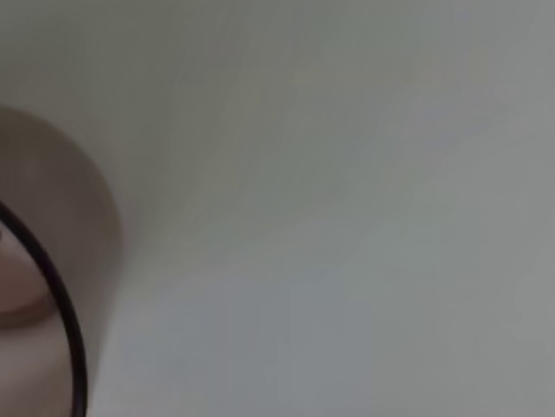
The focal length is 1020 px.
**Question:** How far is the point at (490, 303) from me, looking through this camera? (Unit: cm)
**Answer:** The z-distance from the camera to the point at (490, 303) is 23.2 cm.

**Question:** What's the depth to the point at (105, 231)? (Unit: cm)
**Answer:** The point at (105, 231) lies at roughly 22.5 cm from the camera.

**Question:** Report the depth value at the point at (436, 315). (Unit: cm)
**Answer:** The distance from the camera to the point at (436, 315) comes out to 23.2 cm.

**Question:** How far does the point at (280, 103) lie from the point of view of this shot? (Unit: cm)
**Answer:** From the lens, the point at (280, 103) is about 22.3 cm away.

